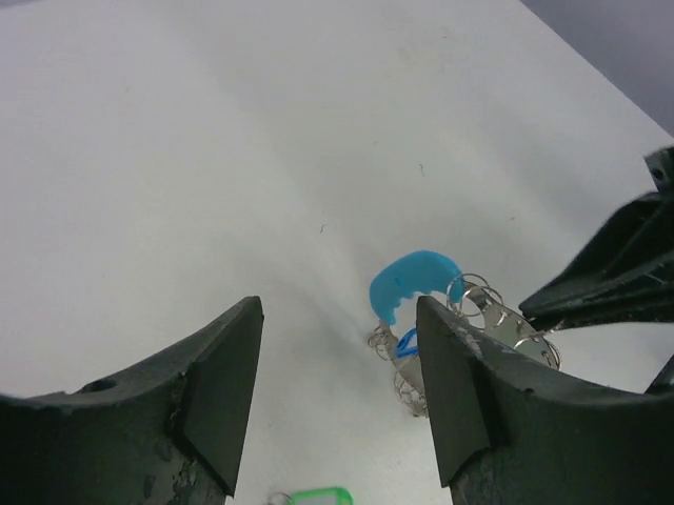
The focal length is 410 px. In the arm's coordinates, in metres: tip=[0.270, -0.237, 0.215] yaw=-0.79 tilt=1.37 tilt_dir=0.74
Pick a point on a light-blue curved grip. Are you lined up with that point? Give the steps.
Light-blue curved grip: at (424, 273)
Where the gripper would land if lowered straight down: (294, 392)
Offset right in the picture ≈ 0.063 m
Offset up in the picture ≈ 0.046 m
Picture right, in the arm's axes = (cos(yaw), sin(yaw)) = (cos(-0.79), sin(-0.79)) = (0.704, -0.710)
Picture up, in the arm's axes = (-sin(yaw), cos(yaw)) = (0.710, 0.704)
Move = offset right × picture right + offset up × picture up = 0.063 × (0.704, -0.710) + 0.046 × (0.710, 0.704) = (0.077, -0.012) m
Goal = tip + move = (0.270, -0.237) + (0.077, -0.012) = (0.347, -0.249) m
Length of the move = √(0.077² + (-0.012)²) = 0.078 m
Lined up (within 0.02 m)? 0.078 ≥ 0.02, so no
